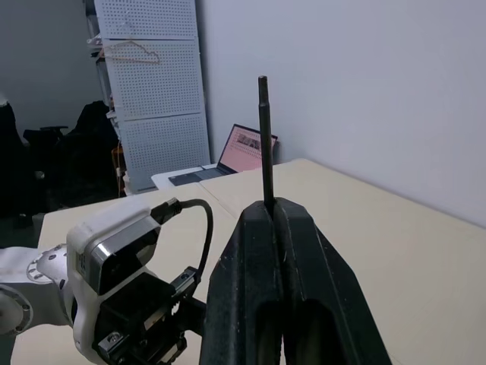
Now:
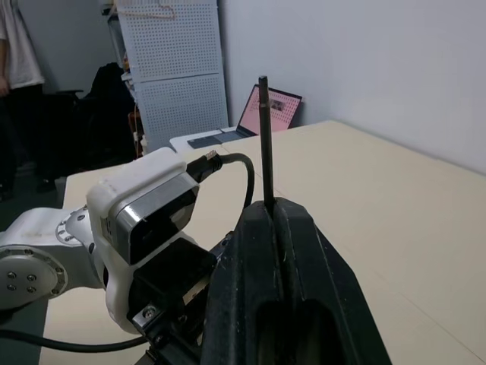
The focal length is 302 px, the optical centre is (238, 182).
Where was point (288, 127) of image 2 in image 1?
hidden
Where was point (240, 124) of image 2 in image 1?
[220, 161]
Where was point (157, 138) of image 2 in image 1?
[139, 174]
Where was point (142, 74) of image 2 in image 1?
[126, 113]
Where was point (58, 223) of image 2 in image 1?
[30, 261]
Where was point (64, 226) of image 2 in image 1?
[35, 265]
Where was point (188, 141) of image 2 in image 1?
[169, 178]
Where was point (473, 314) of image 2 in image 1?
[423, 342]
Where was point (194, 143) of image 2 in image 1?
[175, 180]
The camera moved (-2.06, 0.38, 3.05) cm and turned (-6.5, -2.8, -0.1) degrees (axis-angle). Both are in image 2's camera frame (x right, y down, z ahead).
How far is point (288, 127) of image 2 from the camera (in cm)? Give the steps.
Match in image 1: hidden, so can't triangulate
Depth by eye ≈ 99.3 cm
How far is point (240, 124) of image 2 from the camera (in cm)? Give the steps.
Match in image 1: (220, 161)
Lens distortion: small
Corrected for the turn = (220, 161) rotated by (6.5, 2.8, 0.1) degrees = (235, 126)
Shift in x = 235 − 240 = -5 px, too small to triangulate
Depth by eye ≈ 125.4 cm
